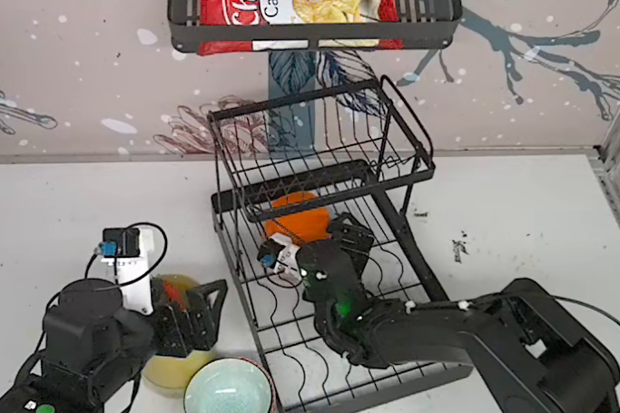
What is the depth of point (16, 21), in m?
1.062
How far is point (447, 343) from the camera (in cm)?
63.7
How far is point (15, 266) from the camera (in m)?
1.085
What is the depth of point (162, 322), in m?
0.686
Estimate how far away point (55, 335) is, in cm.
56.9
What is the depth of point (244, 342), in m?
0.980
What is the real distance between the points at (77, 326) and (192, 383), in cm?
33.3
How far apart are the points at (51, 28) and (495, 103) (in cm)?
78.6
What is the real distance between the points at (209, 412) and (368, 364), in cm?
23.1
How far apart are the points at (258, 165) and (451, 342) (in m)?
0.441
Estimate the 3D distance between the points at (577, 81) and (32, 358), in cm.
101.3
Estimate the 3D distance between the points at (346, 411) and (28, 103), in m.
0.772
